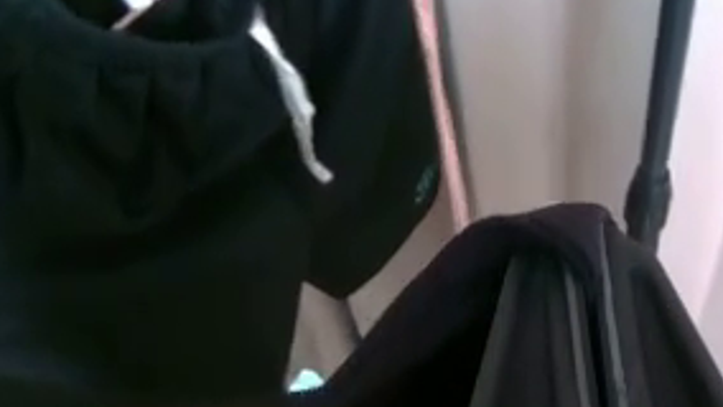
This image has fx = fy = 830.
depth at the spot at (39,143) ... 18.9 inches
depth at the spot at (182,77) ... 20.9 inches
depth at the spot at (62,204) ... 19.3 inches
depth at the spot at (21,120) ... 18.6 inches
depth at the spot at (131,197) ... 20.9 inches
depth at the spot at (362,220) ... 30.9 inches
